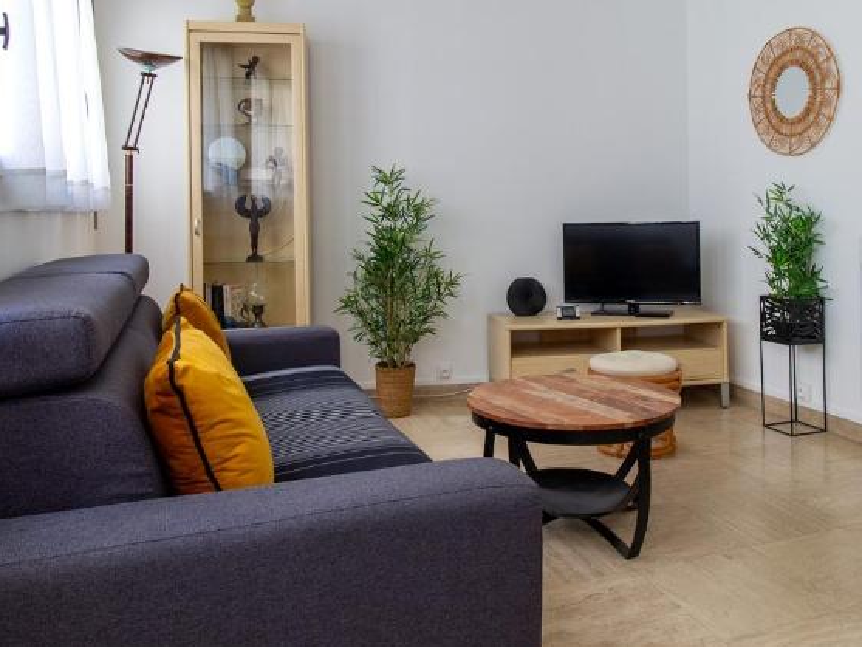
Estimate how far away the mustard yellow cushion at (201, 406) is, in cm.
160.1
